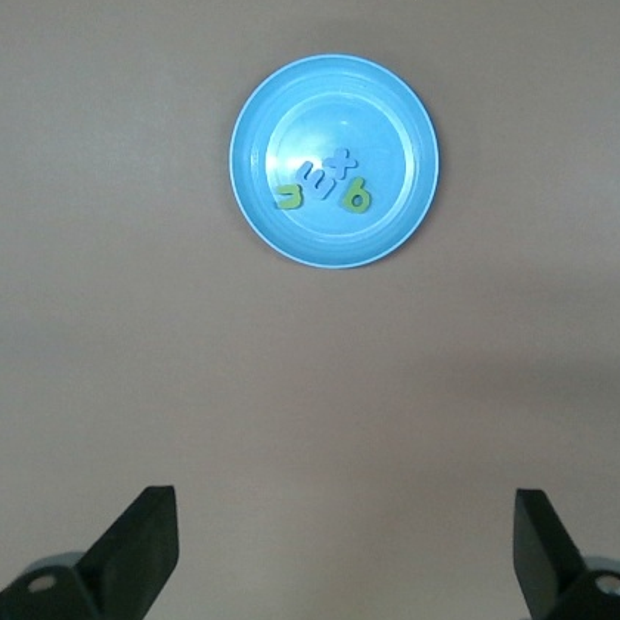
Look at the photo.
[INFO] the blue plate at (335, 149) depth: 560 mm
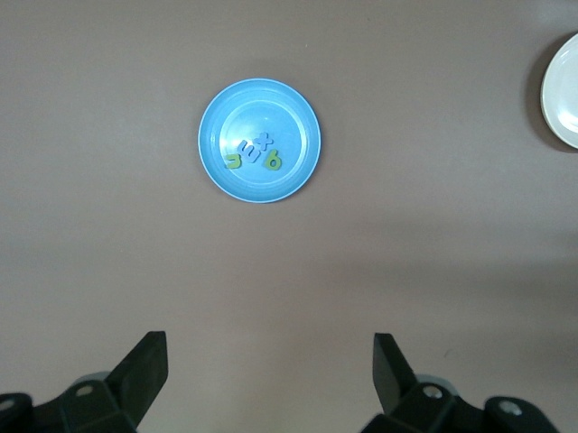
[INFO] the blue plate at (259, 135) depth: 585 mm
